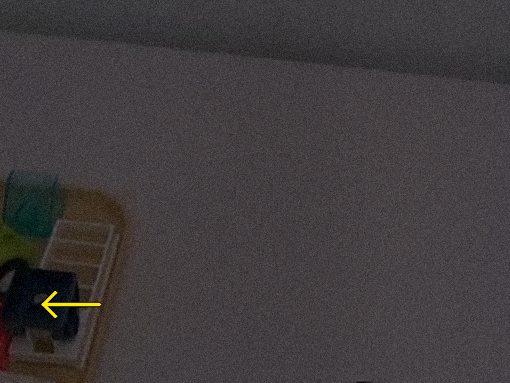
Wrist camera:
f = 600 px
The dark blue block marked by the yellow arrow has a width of 0.038 m.
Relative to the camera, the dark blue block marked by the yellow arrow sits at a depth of 0.307 m.
